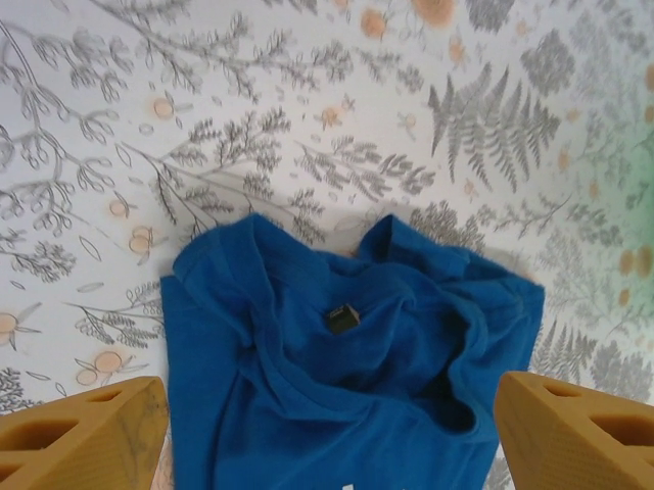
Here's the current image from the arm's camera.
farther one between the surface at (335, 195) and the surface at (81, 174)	surface at (335, 195)
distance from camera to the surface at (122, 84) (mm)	193
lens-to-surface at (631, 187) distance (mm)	426
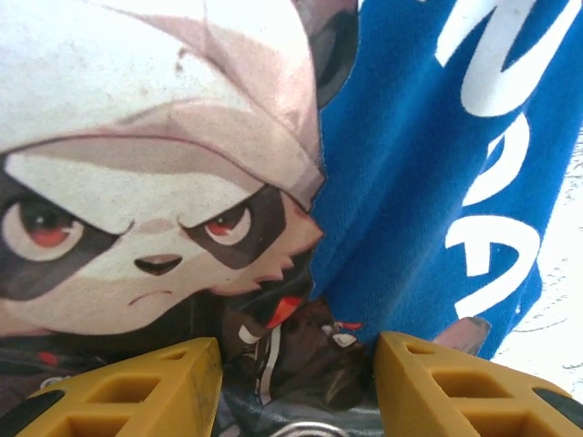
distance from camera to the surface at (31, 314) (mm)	65
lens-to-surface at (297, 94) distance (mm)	63
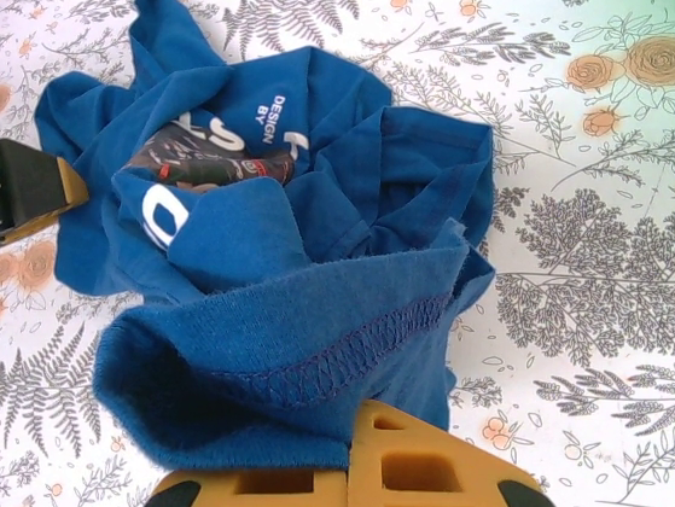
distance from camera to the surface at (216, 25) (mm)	440
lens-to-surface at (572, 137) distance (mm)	306
